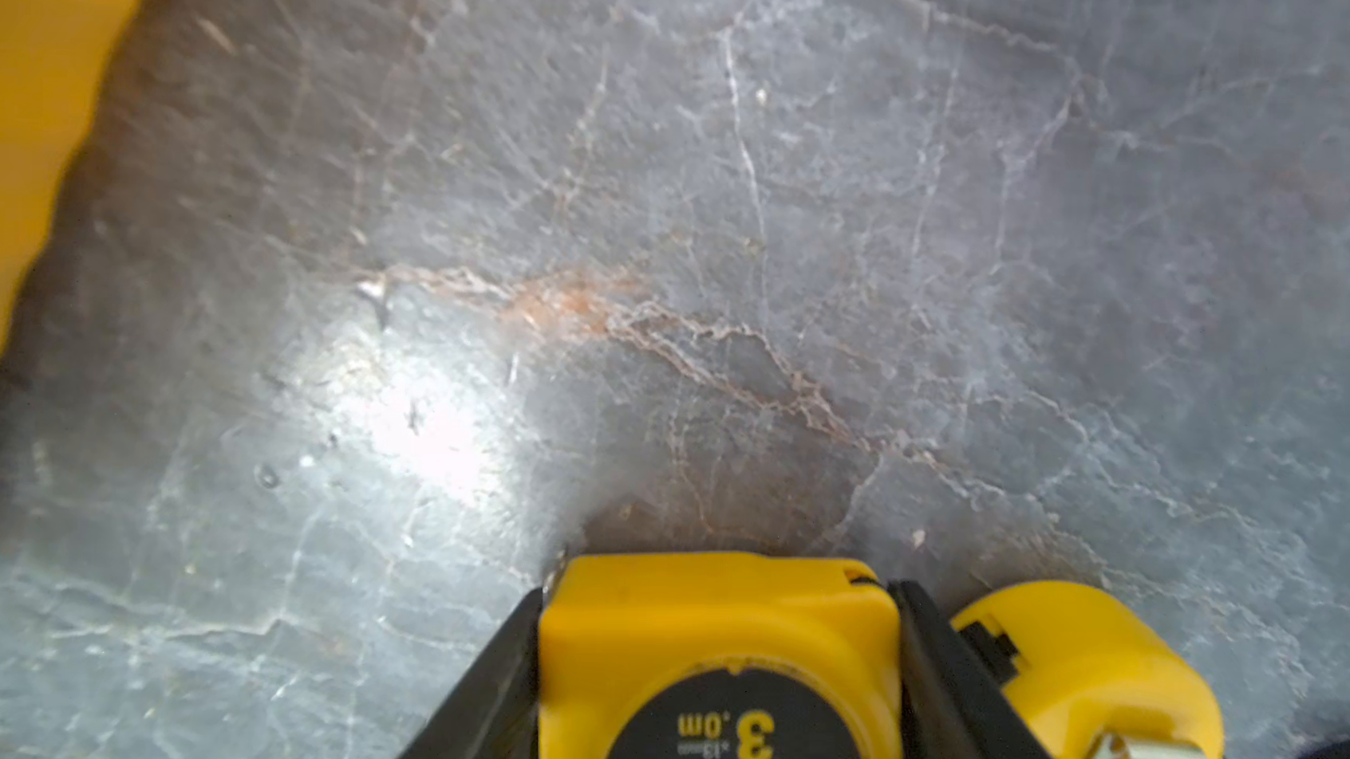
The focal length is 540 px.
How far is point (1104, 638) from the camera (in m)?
0.096
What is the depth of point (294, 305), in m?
0.081
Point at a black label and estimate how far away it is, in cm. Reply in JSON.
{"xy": [740, 745], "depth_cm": 7.5}
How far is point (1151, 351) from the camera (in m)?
0.102
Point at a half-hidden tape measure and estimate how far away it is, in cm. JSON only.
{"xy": [708, 686], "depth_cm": 7.5}
